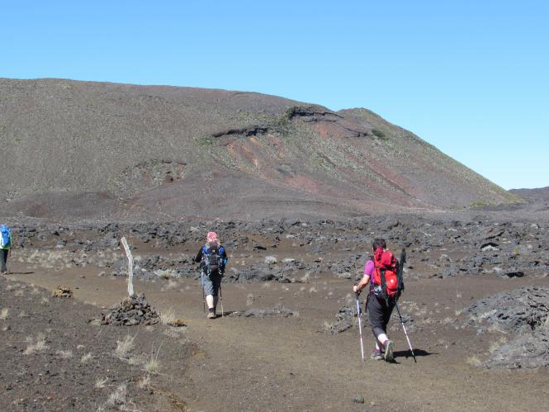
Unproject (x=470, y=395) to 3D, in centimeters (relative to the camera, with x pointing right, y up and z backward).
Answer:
(224, -217, -776)

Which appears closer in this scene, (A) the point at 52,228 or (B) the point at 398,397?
(B) the point at 398,397

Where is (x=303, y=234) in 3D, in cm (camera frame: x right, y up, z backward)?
(154, -154, -3606)

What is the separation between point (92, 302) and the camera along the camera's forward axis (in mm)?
15360

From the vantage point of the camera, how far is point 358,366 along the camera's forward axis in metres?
9.39

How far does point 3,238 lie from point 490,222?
1394 inches

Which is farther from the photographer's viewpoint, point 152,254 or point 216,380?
point 152,254

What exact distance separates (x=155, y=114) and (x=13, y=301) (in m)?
68.5

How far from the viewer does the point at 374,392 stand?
7.82m

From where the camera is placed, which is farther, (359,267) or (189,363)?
(359,267)

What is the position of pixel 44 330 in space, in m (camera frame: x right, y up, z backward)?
(-3.39, -1.84, -9.93)

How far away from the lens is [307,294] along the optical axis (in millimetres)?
17828

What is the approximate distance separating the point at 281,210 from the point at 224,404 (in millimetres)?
46532

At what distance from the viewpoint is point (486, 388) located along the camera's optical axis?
810 cm

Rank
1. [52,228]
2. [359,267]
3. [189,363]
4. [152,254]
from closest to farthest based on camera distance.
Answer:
1. [189,363]
2. [359,267]
3. [152,254]
4. [52,228]

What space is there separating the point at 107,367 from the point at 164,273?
13.7m

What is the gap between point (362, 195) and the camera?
239 feet

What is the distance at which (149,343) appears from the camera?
1006 centimetres

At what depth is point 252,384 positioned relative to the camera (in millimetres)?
8184

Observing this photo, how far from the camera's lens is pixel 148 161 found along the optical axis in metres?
67.5

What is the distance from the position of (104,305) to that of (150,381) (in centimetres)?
740

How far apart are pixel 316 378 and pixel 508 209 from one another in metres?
69.3

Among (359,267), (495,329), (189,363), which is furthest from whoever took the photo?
(359,267)
